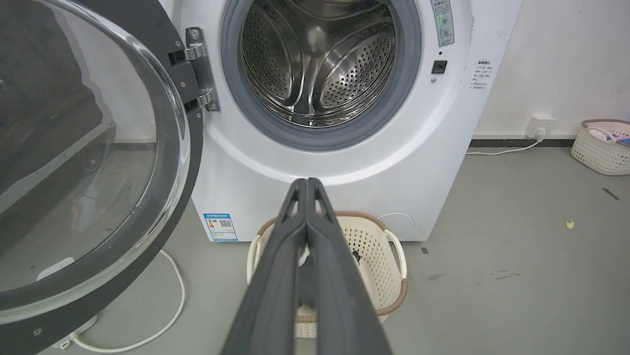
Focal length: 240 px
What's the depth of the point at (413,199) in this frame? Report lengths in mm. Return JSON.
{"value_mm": 559}
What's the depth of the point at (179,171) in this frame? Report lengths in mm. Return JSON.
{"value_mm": 311}
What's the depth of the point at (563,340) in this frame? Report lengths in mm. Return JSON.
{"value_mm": 471}
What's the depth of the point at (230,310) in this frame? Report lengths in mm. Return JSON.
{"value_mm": 543}
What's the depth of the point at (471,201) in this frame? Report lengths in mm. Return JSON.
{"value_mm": 818}
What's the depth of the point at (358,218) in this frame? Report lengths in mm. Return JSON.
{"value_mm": 573}
